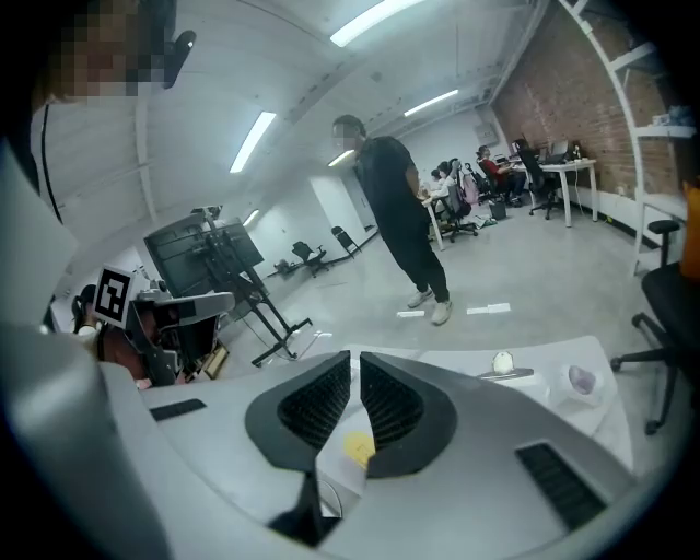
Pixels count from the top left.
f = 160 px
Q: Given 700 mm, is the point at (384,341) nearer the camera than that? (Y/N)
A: N.
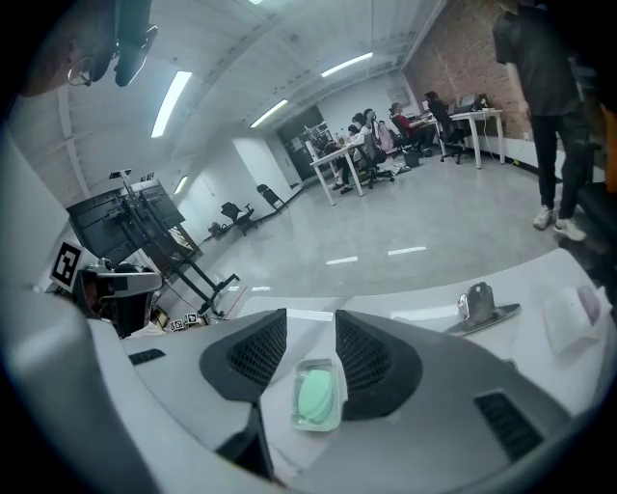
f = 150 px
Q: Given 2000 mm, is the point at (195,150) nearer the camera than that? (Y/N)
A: N.
